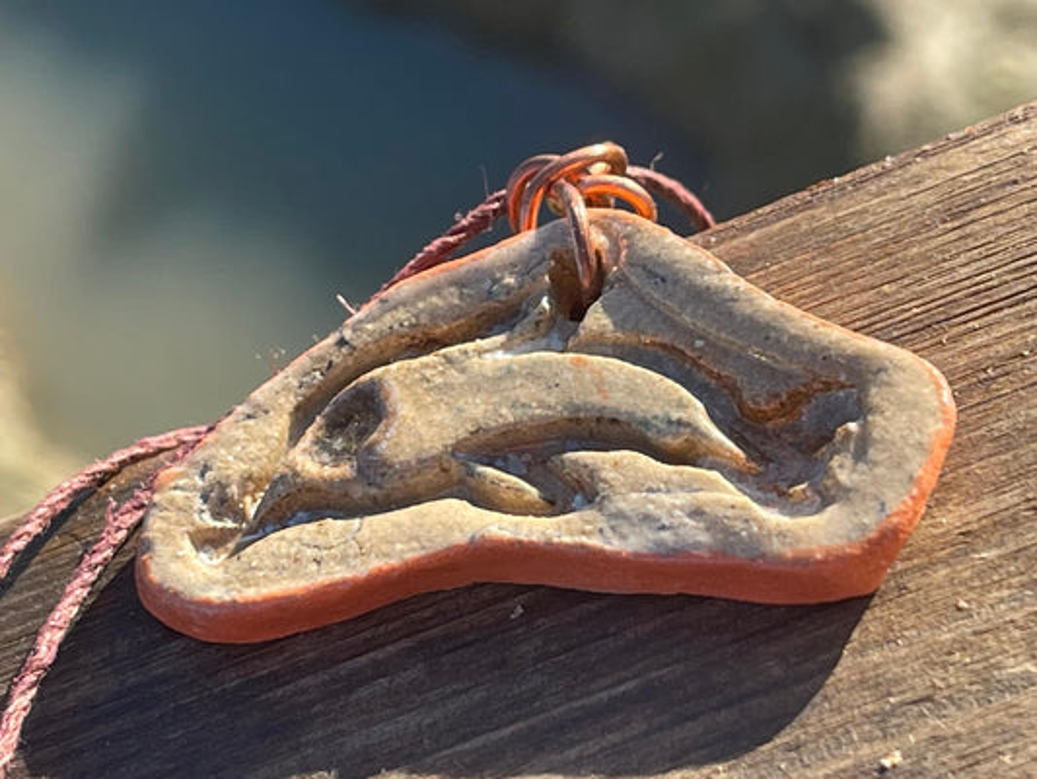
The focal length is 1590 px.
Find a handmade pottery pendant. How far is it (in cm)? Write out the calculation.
Location: (551, 439)
Opposite edges: (154, 497), (948, 392)
Size in pixels = √((948 − 154)² + (497 − 392)²) = 801 px
Physical size ≈ 5.0 cm
Depth = focal length × physical size ÷ size in pixels = 1590 × 5.0 ÷ 801 = 9.9 cm
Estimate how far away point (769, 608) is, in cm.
9.4
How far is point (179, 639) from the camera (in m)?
0.10
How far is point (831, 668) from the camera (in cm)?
9.2
